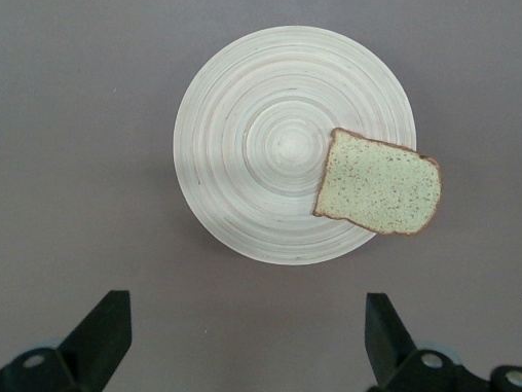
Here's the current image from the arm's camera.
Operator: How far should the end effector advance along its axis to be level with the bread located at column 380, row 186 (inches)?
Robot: Counting only the direction the gripper points, the bread located at column 380, row 186 is ahead of the jaw tips by 12.6 inches.
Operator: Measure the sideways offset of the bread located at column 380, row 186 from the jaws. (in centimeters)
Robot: For the fingers to line up with the bread located at column 380, row 186, the hand should shift 13.7 centimeters to the right.
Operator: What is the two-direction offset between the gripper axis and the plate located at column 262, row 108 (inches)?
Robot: The in-plane displacement from the gripper axis to the plate located at column 262, row 108 amounts to 0.3 inches to the left and 3.3 inches up.
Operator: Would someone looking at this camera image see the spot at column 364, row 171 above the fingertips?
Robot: Yes.
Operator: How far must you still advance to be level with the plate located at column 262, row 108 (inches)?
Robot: Along where the gripper points, the separation between its tips and the plate located at column 262, row 108 is 14.0 inches.
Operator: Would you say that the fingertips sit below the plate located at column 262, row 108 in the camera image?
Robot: Yes.
